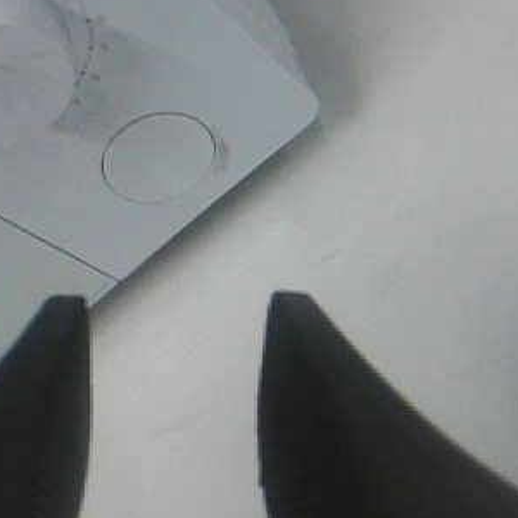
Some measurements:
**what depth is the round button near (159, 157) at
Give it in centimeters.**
It's roughly 26.1 cm from the lens.

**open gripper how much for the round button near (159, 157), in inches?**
1.4 in wide.

